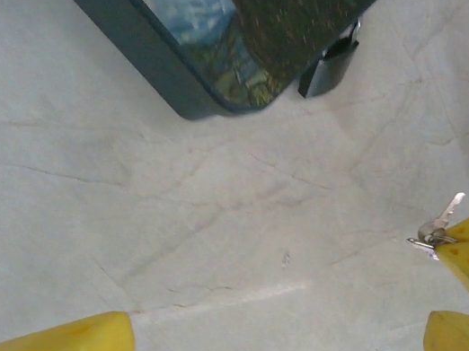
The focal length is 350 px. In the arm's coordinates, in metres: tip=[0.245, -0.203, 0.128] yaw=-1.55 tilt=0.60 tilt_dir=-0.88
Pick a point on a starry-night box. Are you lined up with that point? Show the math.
Starry-night box: pixel (209, 43)
Spot straight below the gripper: (180, 245)
Error right in the picture ≈ -0.006 m, after correcting for the viewing angle (in raw pixels, the point is right of the landing spot)
Error up in the picture ≈ 0.082 m
Picture right, in the arm's axes = (cos(yaw), sin(yaw)) = (cos(-1.55), sin(-1.55)) = (0.021, -1.000)
Picture up, in the arm's axes = (-sin(yaw), cos(yaw)) = (1.000, 0.021)
Move = error right × picture right + error up × picture up = -0.006 × (0.021, -1.000) + 0.082 × (1.000, 0.021) = (0.082, 0.008) m
New position = tip + move = (0.245, -0.203) + (0.082, 0.008) = (0.327, -0.195) m
Distance to move = √(0.082² + 0.008²) = 0.082 m
Lined up (within 0.02 m)? 0.082 ≥ 0.02, so no
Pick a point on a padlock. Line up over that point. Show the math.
Padlock: pixel (328, 63)
Spot straight below the gripper: (180, 245)
Error right in the picture ≈ 0.072 m
Error up in the picture ≈ 0.096 m
Picture right, in the arm's axes = (cos(yaw), sin(yaw)) = (cos(-1.55), sin(-1.55)) = (0.021, -1.000)
Picture up, in the arm's axes = (-sin(yaw), cos(yaw)) = (1.000, 0.021)
Move = error right × picture right + error up × picture up = 0.072 × (0.021, -1.000) + 0.096 × (1.000, 0.021) = (0.098, -0.070) m
New position = tip + move = (0.245, -0.203) + (0.098, -0.070) = (0.343, -0.273) m
Distance to move = √(0.098² + (-0.070)²) = 0.120 m
Lined up already (within 0.02 m)? 0.120 ≥ 0.02, so no
